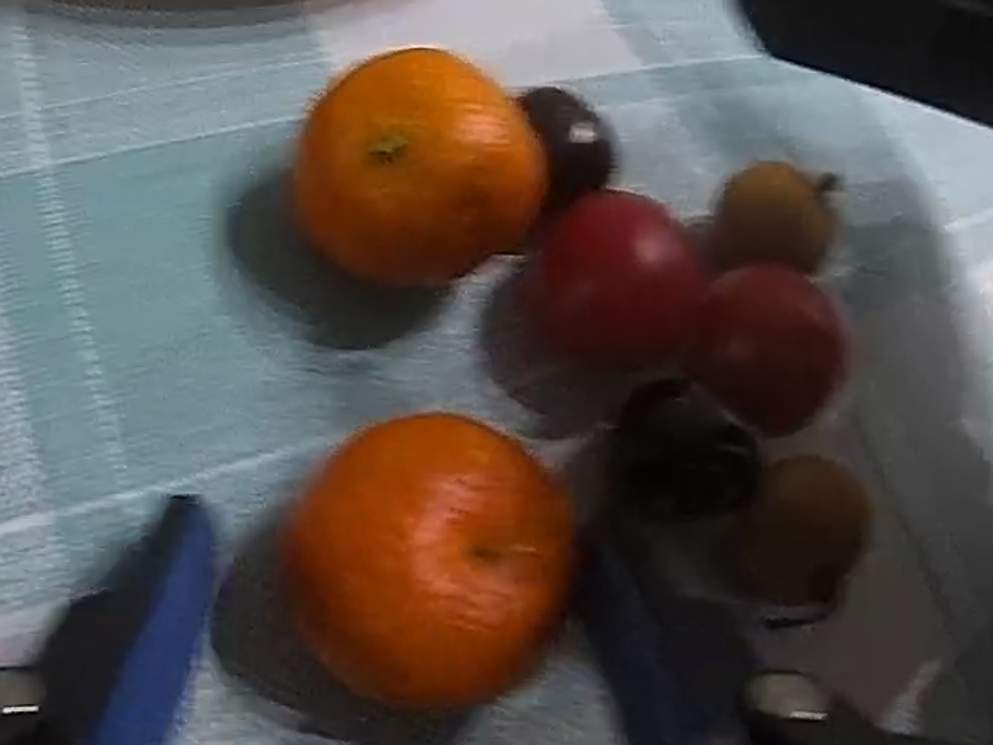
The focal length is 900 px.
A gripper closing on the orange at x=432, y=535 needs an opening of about 1.6 inches.
